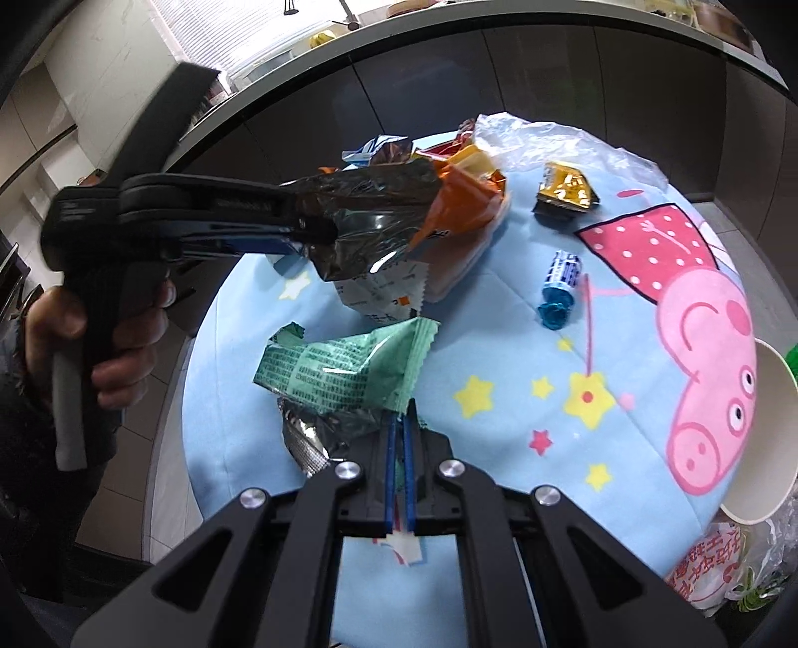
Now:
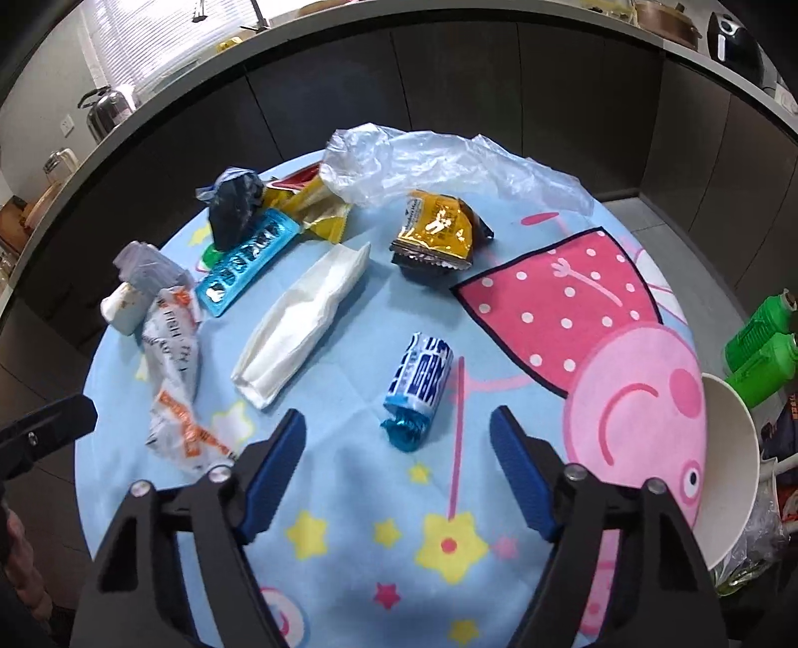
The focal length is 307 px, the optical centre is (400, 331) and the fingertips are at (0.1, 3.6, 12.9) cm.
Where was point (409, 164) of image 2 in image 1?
[542, 143]
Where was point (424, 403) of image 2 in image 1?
[571, 288]
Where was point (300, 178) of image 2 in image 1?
[439, 151]
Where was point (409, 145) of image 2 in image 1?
[538, 130]
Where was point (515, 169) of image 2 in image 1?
[614, 153]
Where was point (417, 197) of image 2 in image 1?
[551, 165]
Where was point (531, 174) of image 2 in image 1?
[624, 157]
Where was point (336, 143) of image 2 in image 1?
[482, 124]
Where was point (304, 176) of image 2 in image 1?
[442, 150]
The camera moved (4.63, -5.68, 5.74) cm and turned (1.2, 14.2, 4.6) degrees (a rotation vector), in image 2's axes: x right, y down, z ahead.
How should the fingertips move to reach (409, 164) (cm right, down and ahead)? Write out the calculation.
Match in image 1: (542, 143)
Lens distortion: too large to triangulate
Depth by eye ≈ 16.3 cm
Right of the camera ≈ 0.5 cm
Down from the camera ≈ -9.9 cm
Offset = (right, down, depth) − fingertips = (0.5, -9.9, 16.3) − (0.1, 3.6, 12.9) = (0.4, -13.5, 3.4) cm
If I closed now, would that point be between the fingertips? no
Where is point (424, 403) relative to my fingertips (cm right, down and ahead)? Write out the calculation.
Match in image 1: (571, 288)
Lens distortion: too large to triangulate
Depth by eye ≈ 12.3 cm
Right of the camera = (x − centre x) × depth ÷ focal length = (424 − 400) × 12.3 ÷ 307 = 1.0 cm
Down from the camera = (y − centre y) × depth ÷ focal length = (403 − 331) × 12.3 ÷ 307 = 2.9 cm
Offset = (right, down, depth) − fingertips = (1.0, 2.9, 12.3) − (0.1, 3.6, 12.9) = (0.9, -0.7, -0.6) cm
If I closed now, would that point be between the fingertips? yes
